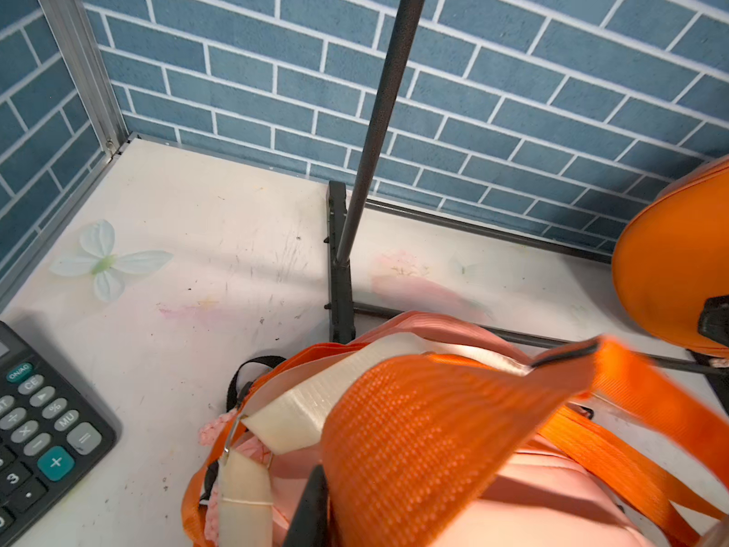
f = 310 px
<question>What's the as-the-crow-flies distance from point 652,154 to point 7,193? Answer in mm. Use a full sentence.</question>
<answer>A straight line from point 652,154 to point 7,193 would be 876 millimeters long.</answer>
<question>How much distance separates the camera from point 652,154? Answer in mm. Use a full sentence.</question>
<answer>By my estimate, point 652,154 is 513 millimeters from the camera.</answer>
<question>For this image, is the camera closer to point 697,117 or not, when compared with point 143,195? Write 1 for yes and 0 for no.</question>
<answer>0</answer>
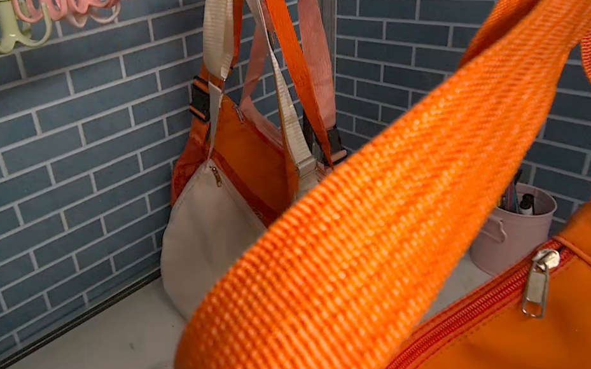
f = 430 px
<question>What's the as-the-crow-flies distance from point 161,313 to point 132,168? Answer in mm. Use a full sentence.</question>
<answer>A straight line from point 161,313 to point 132,168 would be 232 millimeters long.</answer>
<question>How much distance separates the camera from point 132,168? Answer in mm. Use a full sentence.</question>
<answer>By my estimate, point 132,168 is 714 millimeters from the camera.</answer>
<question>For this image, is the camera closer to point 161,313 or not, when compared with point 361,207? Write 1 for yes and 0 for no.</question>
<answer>0</answer>
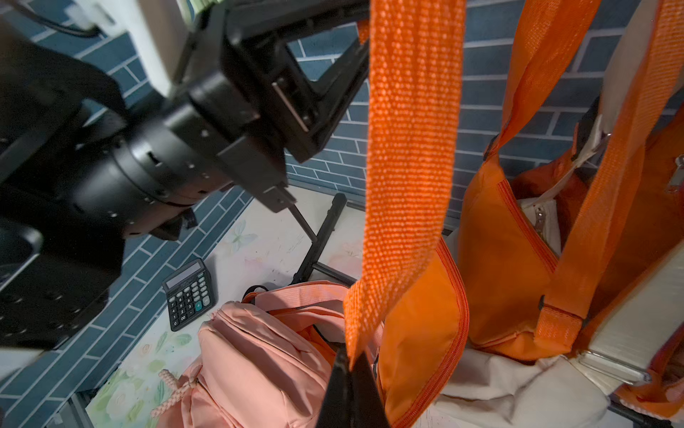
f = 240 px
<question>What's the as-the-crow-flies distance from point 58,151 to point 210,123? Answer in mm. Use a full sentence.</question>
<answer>A straight line from point 58,151 to point 210,123 would be 79 millimeters long.</answer>
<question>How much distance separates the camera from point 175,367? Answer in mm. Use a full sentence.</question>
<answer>By my estimate, point 175,367 is 545 millimeters from the camera.</answer>
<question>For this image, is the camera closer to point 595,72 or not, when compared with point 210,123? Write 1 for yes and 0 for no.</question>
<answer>0</answer>
